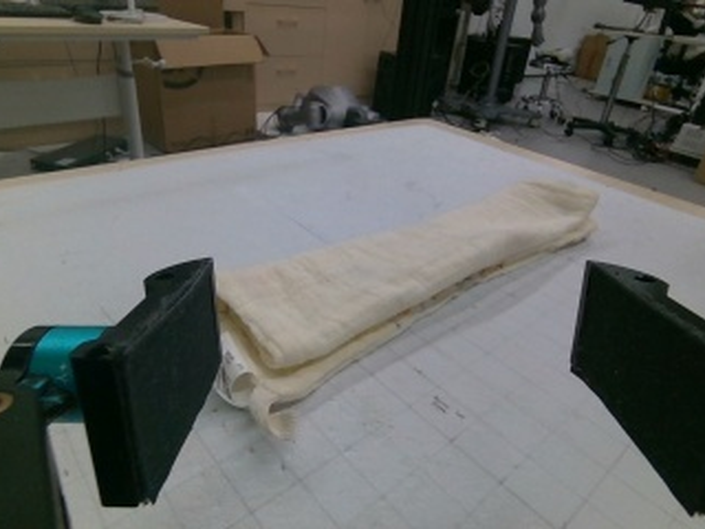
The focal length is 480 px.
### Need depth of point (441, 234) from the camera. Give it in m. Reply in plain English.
Point (441, 234) sits about 0.30 m away.

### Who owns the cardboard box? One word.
Unknown

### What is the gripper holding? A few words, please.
Nothing, its jaws are open

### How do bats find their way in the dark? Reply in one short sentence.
Many bats use echolocation, listening for echoes of their own calls.

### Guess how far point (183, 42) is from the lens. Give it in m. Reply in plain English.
Around 2.14 m.

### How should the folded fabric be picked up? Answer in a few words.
Gently pinch all the layers together

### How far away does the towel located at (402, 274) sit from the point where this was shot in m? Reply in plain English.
Around 0.26 m.

